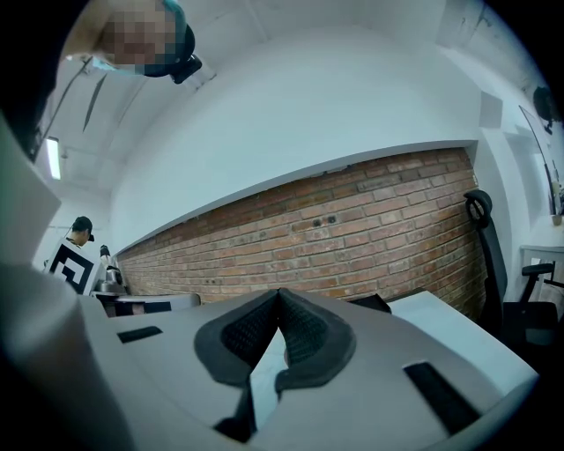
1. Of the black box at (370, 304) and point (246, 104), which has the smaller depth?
black box at (370, 304)
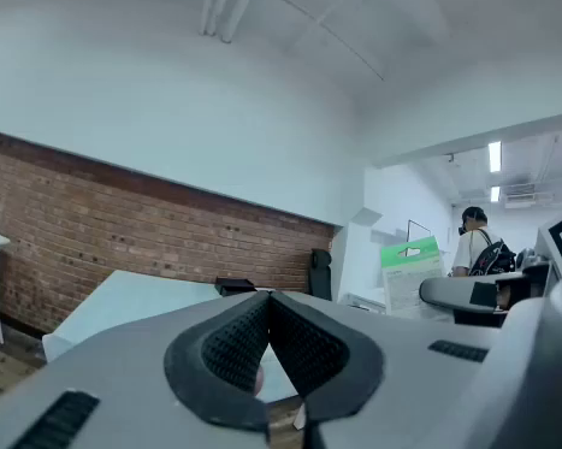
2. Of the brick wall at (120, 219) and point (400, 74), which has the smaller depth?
brick wall at (120, 219)
